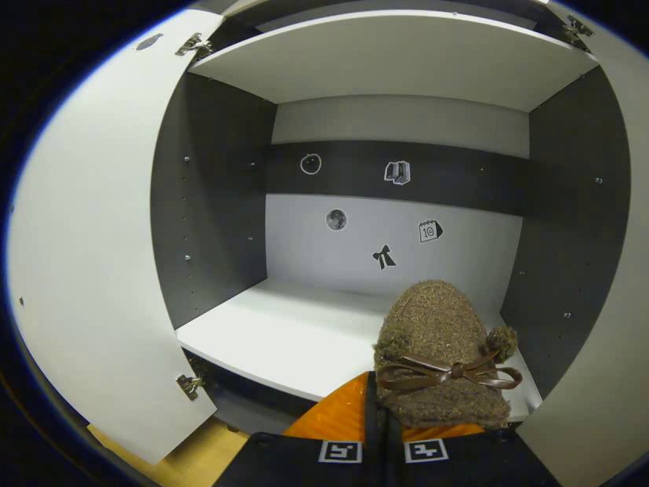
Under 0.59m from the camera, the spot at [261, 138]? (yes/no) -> yes
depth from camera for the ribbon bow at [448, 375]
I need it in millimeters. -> Around 90mm.
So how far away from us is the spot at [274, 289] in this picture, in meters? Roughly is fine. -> 0.50m or so.
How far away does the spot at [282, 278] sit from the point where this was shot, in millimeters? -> It's roughly 552mm from the lens.
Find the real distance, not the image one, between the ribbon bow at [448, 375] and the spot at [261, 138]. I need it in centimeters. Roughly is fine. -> 52cm
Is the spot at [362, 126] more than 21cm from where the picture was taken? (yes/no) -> yes
